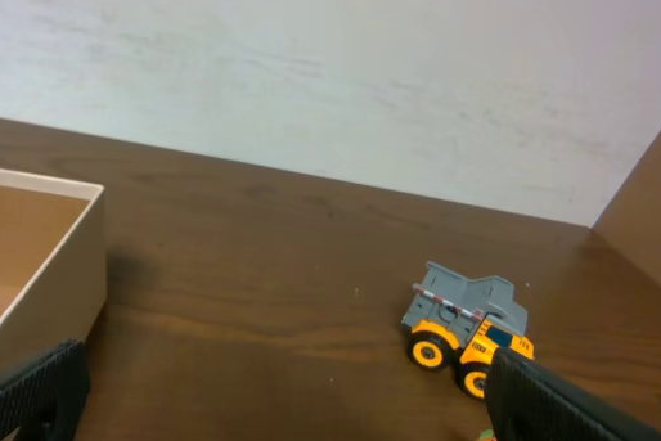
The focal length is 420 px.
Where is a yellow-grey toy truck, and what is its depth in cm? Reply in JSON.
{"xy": [466, 319], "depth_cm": 31.1}
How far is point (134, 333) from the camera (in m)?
0.310
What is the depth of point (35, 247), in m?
0.300
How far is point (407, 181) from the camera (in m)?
0.623
